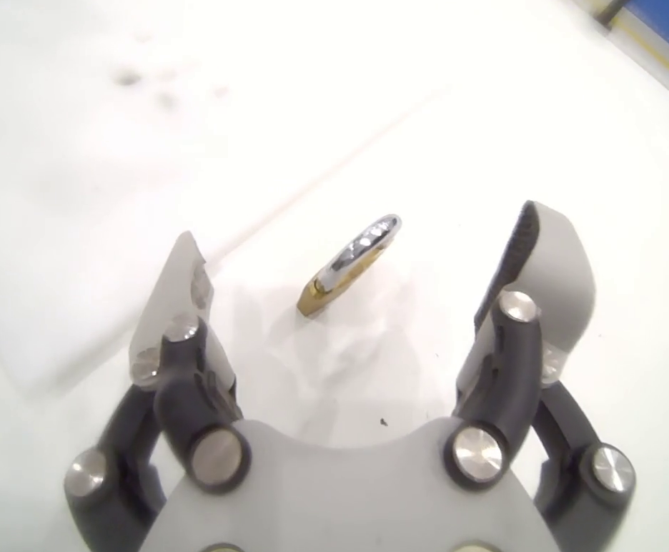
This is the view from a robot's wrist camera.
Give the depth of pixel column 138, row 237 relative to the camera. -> 16.7 cm.
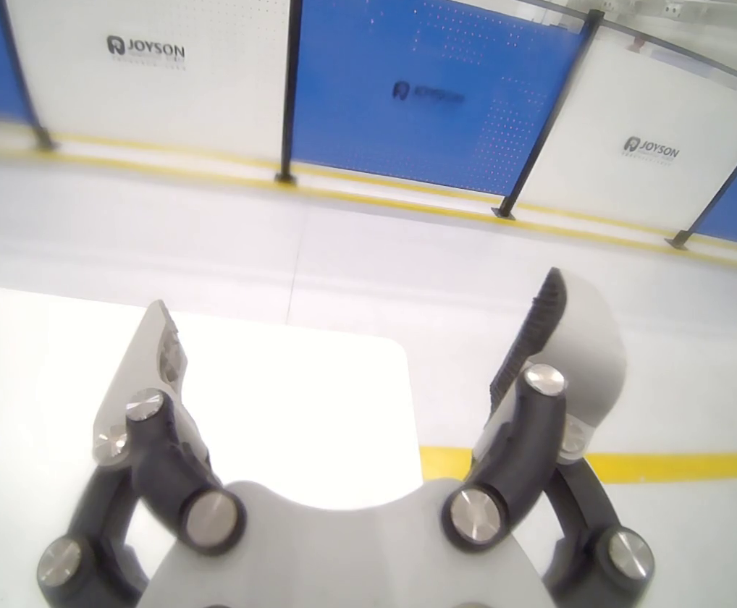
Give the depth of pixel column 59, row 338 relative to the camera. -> 40.4 cm.
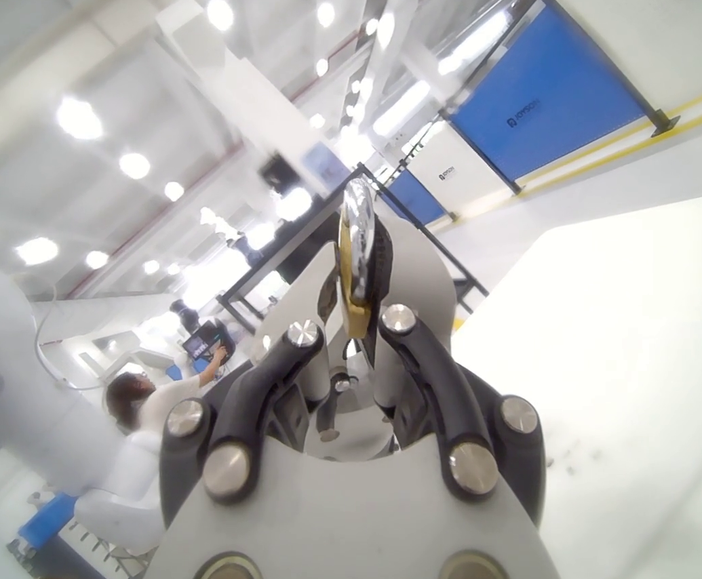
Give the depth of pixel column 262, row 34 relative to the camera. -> 337.6 cm.
